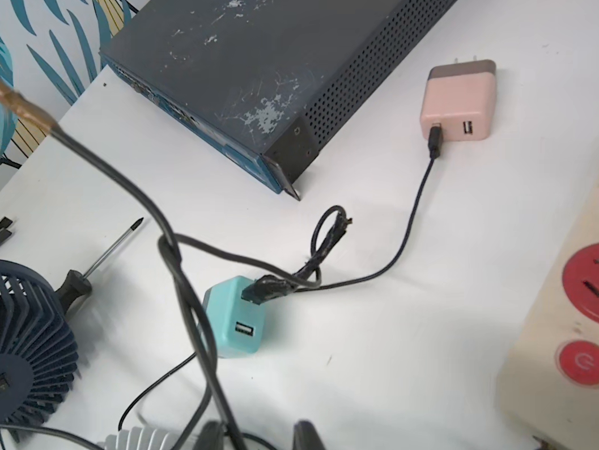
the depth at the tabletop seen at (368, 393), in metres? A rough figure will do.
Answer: It's roughly 0.21 m from the lens.
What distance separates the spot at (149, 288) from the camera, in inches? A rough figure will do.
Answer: It's roughly 13 in from the lens.
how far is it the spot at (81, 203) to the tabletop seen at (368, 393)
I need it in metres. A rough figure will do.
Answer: It's about 0.39 m.
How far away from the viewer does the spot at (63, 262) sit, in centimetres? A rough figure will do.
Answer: 39 cm or so.
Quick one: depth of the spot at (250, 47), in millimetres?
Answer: That's 370 mm.
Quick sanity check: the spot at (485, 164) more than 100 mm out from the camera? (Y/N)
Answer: Y
